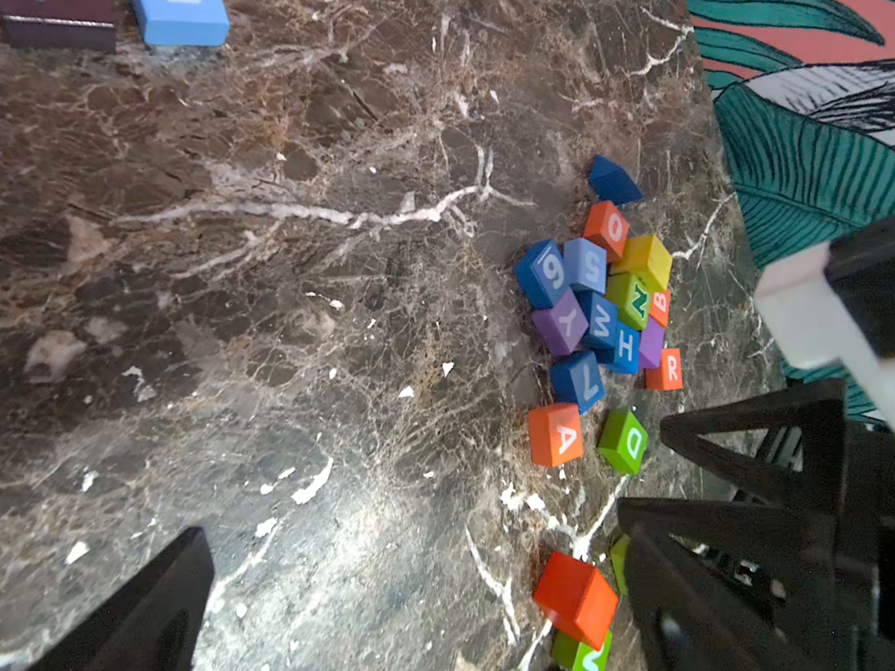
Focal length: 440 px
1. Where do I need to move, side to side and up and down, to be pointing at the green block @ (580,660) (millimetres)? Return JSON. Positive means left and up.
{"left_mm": -92, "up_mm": -190}
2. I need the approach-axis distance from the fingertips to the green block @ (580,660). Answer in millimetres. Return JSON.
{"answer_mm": 70}
